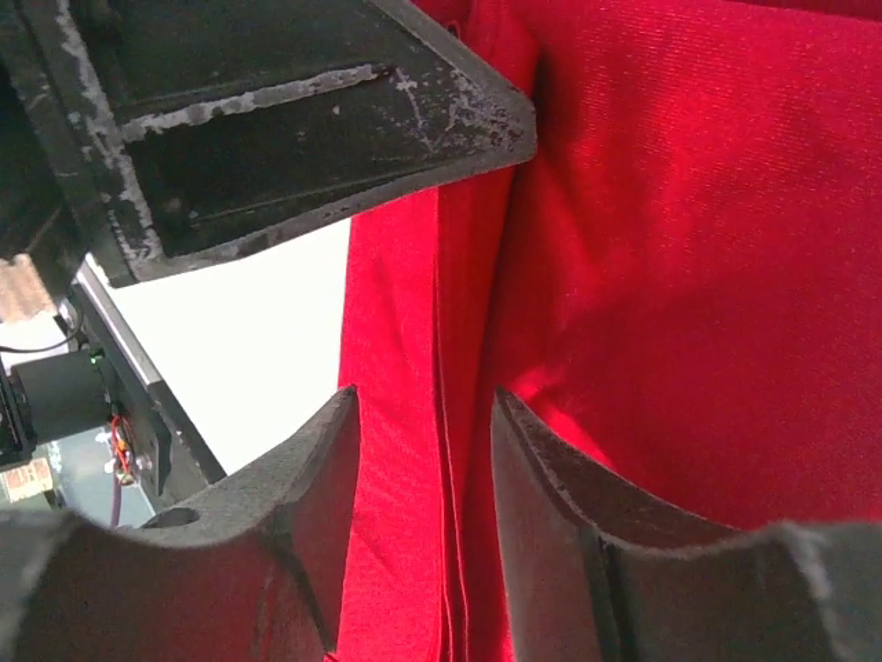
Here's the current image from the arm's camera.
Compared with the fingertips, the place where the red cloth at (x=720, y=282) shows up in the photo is higher.
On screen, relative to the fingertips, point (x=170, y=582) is lower.
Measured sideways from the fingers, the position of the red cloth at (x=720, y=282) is 59 millimeters to the right.
